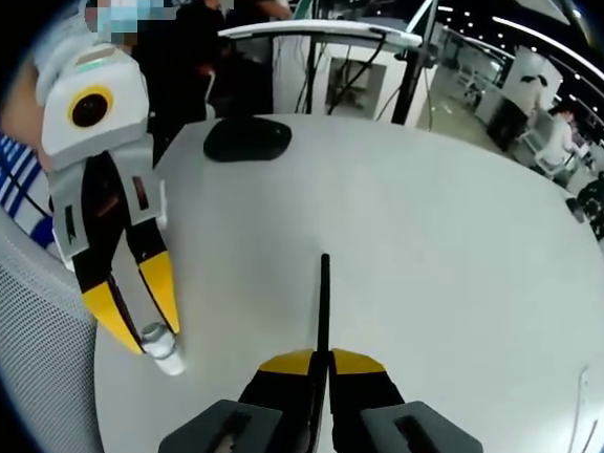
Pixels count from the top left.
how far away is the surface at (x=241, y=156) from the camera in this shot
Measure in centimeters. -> 21.9 cm.
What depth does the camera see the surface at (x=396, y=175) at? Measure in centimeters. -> 22.3 cm.
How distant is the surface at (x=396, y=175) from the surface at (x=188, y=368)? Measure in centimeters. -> 25.9 cm.
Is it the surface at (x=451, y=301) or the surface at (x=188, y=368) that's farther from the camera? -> The surface at (x=451, y=301).
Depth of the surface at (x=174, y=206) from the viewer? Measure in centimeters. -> 19.0 cm.
